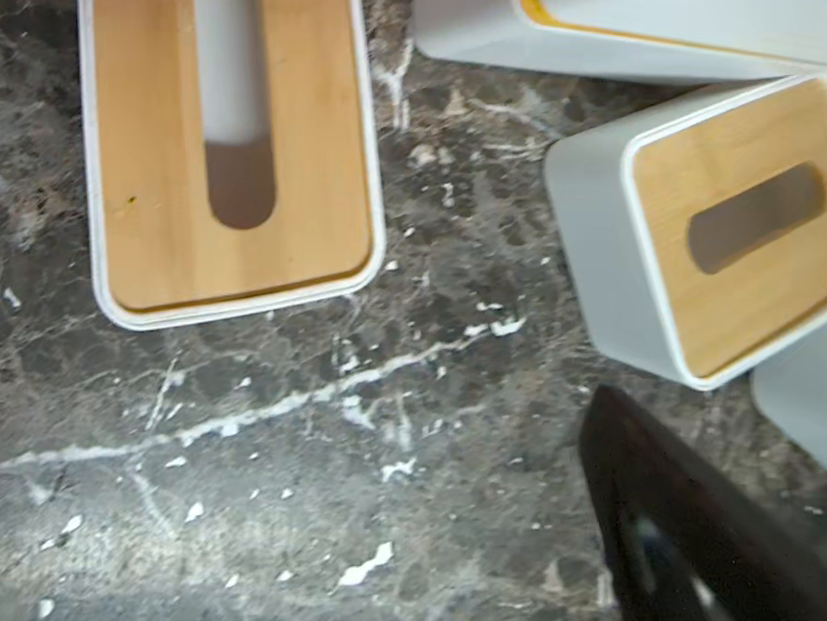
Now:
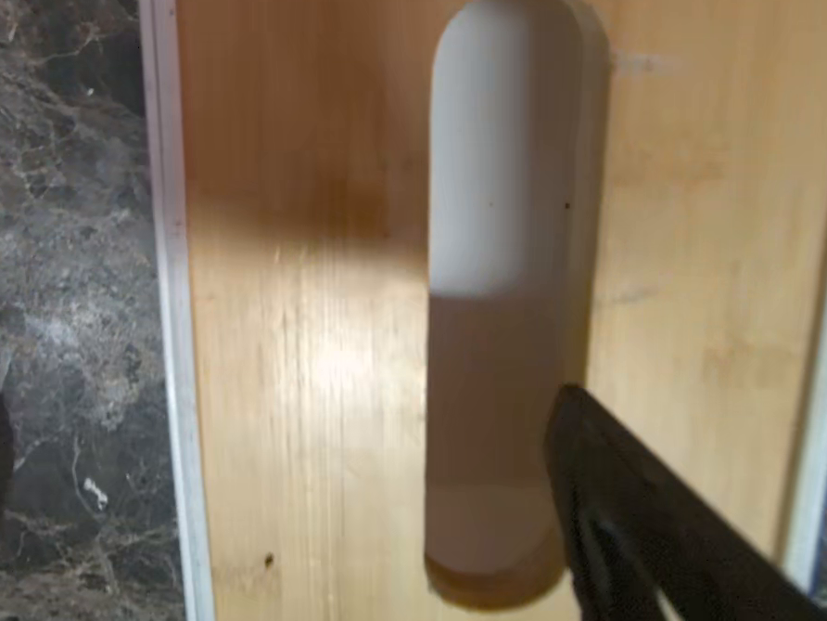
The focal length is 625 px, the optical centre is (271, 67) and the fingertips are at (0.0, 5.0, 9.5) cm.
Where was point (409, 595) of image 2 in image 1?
[202, 220]
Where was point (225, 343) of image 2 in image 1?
[110, 78]
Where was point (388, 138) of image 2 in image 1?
out of view
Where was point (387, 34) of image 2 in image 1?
out of view
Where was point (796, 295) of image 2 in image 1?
[346, 61]
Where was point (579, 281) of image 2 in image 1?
[262, 58]
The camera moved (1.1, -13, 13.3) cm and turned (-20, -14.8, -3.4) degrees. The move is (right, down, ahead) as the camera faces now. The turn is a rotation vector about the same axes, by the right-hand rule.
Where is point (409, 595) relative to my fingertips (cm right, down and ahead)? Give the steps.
In image 1: (202, 220)
Lens distortion: small
Corrected for the turn = (202, 220) rotated by (20, 14.8, 3.4) degrees = (363, -2)
Disparity in y = -2 − 595 = -597 px
Pixels from centre = -2 − 67 = -69 px
Depth = (focal length × move down − pixels from centre × move ahead) / disparity = (625 × (-13) − (-69) × 13.3) / (-597) = (-8125 − (-917.7)) / (-597) = -7207.3 / (-597) = 12.1 cm
Right of the camera ≈ 2.7 cm
Down from the camera ≈ 9.6 cm
Offset = (right, down, depth) − fingertips = (2.7, 9.6, 12.1) − (0.0, 5.0, 9.5) = (2.7, 4.6, 2.6) cm
Is that point where the fingertips would close? no
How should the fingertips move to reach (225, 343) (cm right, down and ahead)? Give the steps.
In image 1: (110, 78)
Lens distortion: small
Corrected for the turn = (110, 78) rotated by (20, 14.8, 3.4) degrees = (278, -151)
Disparity in y = -151 − 343 = -494 px
Pixels from centre = -151 − 67 = -218 px
Depth = (focal length × move down − pixels from centre × move ahead) / disparity = (625 × (-13) − (-218) × 13.3) / (-494) = (-8125 − (-2899.4)) / (-494) = -5225.6 / (-494) = 10.6 cm
Right of the camera ≈ -0.8 cm
Down from the camera ≈ 4.4 cm
Offset = (right, down, depth) − fingertips = (-0.8, 4.4, 10.6) − (0.0, 5.0, 9.5) = (-0.8, -0.6, 1.1) cm
Is that point where the fingertips would close? maybe
